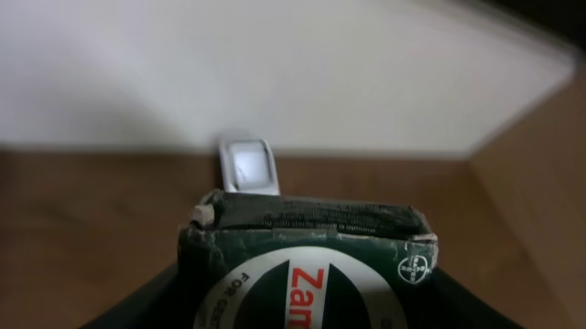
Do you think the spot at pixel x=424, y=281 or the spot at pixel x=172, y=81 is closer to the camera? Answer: The spot at pixel x=424, y=281
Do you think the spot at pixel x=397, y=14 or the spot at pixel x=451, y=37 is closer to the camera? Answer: The spot at pixel x=397, y=14
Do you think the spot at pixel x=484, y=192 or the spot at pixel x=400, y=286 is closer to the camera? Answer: The spot at pixel x=400, y=286
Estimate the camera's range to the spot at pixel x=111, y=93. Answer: 399 mm
